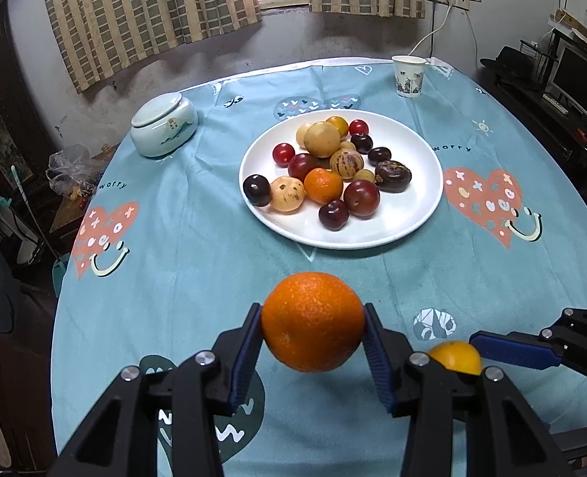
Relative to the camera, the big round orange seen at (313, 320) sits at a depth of 0.097 metres.
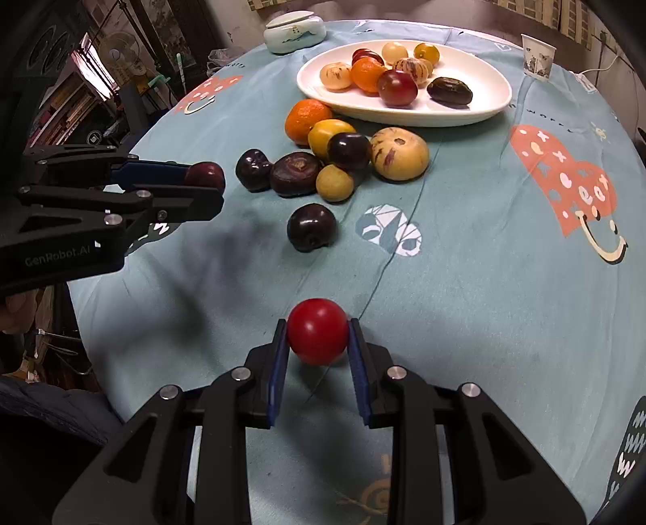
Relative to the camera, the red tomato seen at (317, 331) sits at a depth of 0.102 metres.
